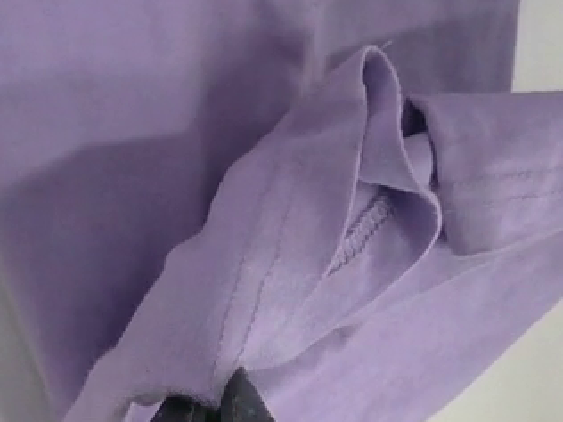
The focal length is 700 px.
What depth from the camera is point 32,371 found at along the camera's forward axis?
0.599ft

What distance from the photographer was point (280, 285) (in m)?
0.147

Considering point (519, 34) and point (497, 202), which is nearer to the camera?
point (497, 202)

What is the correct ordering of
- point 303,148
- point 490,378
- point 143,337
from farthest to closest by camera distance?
1. point 490,378
2. point 303,148
3. point 143,337

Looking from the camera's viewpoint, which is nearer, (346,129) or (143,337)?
(143,337)

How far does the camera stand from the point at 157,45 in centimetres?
18.1

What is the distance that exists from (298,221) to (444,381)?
200 mm

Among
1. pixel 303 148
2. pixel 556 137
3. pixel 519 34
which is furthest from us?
pixel 519 34

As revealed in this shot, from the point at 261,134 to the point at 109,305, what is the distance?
0.065 metres

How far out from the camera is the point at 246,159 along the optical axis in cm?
17.1

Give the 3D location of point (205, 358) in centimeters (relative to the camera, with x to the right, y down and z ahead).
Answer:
(-1.4, 2.7, 12.6)

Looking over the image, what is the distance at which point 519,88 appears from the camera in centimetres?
31.5

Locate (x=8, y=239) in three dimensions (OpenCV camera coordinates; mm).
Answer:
(-67, 7, 166)

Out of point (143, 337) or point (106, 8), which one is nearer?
point (143, 337)

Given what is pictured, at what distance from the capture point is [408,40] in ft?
0.823

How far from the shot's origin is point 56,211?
6.80 inches

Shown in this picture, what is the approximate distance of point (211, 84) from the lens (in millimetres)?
193

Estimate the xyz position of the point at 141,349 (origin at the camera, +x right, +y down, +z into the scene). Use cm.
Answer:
(-2.8, 2.7, 13.4)

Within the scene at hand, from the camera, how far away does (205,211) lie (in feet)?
0.653

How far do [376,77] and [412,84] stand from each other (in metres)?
0.072

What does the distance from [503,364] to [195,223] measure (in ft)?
0.871

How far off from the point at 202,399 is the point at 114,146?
3.32 inches

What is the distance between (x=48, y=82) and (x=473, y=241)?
0.122 m
